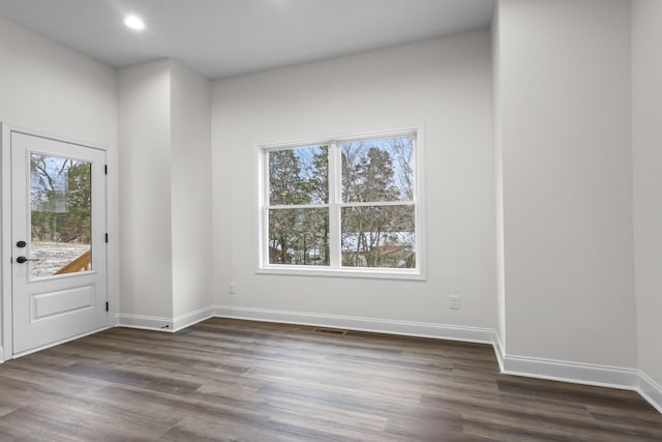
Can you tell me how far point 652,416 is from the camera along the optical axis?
6.81 feet

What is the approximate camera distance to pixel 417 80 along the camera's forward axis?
11.9 feet

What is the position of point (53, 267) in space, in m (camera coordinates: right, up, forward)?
(-2.81, -0.47, 3.54)

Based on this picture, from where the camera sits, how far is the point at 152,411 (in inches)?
87.2

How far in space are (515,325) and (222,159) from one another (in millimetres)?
3690

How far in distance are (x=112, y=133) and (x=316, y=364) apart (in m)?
3.54

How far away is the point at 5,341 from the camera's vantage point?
122 inches

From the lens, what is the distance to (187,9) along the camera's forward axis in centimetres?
310

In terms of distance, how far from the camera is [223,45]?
3.71 meters

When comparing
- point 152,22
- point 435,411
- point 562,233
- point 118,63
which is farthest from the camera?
point 118,63

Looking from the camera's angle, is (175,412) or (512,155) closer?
(175,412)

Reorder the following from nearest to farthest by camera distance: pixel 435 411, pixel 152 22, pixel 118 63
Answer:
1. pixel 435 411
2. pixel 152 22
3. pixel 118 63

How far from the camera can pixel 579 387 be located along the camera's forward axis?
8.08 feet

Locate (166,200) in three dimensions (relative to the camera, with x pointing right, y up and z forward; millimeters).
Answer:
(-1868, 234, 3963)

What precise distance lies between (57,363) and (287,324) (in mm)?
2141

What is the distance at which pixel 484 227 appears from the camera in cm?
341

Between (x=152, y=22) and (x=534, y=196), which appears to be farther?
(x=152, y=22)

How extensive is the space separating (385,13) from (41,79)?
338 centimetres

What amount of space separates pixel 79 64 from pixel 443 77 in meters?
3.89

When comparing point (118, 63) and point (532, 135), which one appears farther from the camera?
point (118, 63)

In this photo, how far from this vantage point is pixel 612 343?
2469 millimetres

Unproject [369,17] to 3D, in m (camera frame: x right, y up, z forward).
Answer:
(0.36, 1.88, 3.23)

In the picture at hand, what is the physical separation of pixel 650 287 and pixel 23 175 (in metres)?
5.12
